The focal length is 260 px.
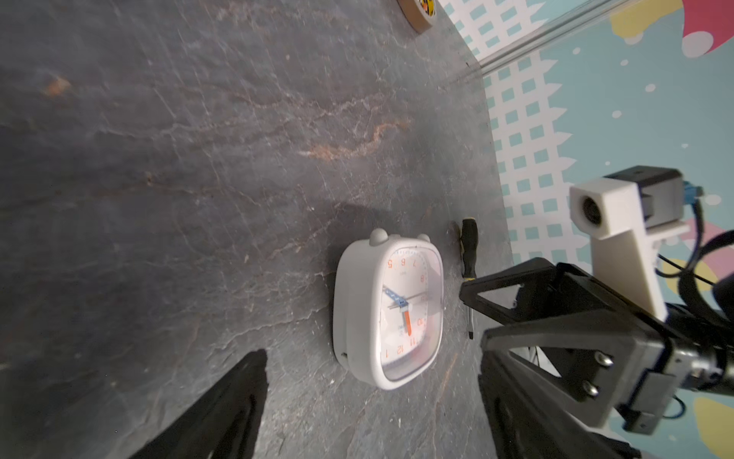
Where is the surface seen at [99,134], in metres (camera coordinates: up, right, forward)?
(0.033, -0.108, 0.102)

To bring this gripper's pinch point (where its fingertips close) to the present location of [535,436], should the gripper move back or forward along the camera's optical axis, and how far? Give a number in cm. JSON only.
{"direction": "back", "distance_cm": 3.2}

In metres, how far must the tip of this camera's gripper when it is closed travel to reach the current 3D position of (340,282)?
0.081

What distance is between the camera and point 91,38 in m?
0.105

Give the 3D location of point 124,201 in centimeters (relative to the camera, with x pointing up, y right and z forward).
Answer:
(0.8, -10.1, 10.5)

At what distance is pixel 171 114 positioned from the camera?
122 millimetres

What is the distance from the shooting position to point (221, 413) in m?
0.073

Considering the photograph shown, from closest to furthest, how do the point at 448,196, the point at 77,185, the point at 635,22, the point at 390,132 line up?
1. the point at 77,185
2. the point at 390,132
3. the point at 448,196
4. the point at 635,22

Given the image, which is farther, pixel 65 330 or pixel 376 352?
pixel 376 352

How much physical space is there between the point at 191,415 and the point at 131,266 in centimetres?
7.0

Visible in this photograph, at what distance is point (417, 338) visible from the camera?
0.631 feet

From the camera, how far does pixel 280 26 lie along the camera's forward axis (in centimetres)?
18.0

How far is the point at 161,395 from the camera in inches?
4.13

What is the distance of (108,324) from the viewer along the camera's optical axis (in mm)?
97

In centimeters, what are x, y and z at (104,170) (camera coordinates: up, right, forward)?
(1.9, -10.6, 10.2)

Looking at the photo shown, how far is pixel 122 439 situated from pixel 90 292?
0.052m

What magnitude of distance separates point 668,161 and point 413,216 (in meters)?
0.615

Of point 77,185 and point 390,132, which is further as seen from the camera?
point 390,132

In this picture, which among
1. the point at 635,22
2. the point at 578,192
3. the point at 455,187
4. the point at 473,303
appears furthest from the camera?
the point at 635,22

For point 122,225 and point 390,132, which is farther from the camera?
point 390,132

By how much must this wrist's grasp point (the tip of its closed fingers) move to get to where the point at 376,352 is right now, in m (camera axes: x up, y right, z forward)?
(-0.021, 0.003, 0.057)

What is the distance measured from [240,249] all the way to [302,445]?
0.363 feet

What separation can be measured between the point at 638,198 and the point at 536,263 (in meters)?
0.096

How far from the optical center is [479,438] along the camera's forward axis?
13.00 inches

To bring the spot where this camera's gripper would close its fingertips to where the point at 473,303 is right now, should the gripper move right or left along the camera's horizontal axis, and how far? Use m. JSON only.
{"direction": "right", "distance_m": 0.091}

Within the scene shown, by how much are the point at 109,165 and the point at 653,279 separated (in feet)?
0.956

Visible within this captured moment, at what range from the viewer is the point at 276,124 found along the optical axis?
0.165 m
